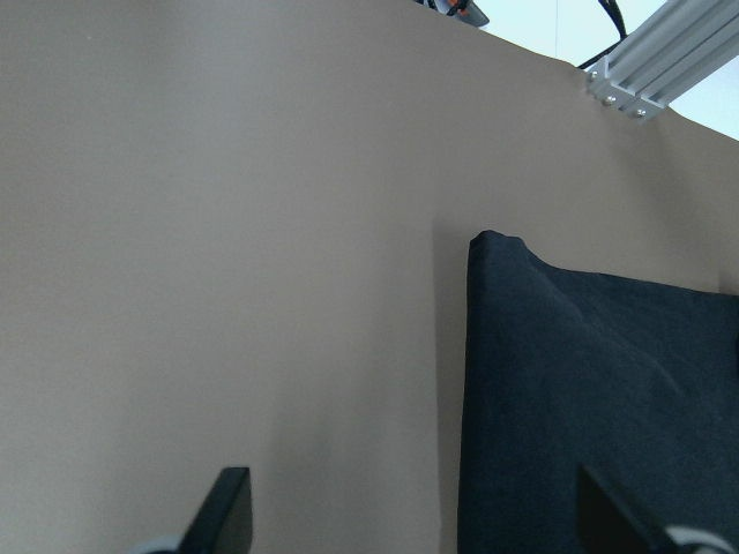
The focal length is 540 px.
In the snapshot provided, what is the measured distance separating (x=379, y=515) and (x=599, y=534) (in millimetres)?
176

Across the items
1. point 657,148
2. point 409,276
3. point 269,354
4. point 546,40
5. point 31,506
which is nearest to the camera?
point 31,506

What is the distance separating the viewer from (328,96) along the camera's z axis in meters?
0.38

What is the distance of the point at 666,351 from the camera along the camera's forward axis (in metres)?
0.39

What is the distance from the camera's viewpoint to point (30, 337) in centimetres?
25.6

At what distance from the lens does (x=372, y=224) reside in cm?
35.1

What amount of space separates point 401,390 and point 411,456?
0.04 m

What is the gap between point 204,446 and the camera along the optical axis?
0.865 feet

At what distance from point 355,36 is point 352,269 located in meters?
0.19

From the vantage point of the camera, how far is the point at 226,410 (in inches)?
10.79

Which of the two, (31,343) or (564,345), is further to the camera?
(564,345)

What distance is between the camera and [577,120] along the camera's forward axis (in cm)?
45.0

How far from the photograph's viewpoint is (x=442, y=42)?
428mm

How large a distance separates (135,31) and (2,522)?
287 mm

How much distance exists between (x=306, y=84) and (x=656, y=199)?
0.30 m

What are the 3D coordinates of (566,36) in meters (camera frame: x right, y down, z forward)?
(0.209, -0.259, 0.570)

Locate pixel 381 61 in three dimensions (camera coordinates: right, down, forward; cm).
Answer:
(0.9, -16.3, 40.2)

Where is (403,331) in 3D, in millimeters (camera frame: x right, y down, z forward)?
(21, 32, 328)

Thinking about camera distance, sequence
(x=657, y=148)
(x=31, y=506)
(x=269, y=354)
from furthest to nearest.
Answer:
(x=657, y=148), (x=269, y=354), (x=31, y=506)

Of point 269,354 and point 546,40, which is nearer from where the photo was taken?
point 269,354

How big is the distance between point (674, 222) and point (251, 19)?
0.37m

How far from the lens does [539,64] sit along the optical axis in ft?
1.50

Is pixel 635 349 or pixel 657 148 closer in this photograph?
pixel 635 349
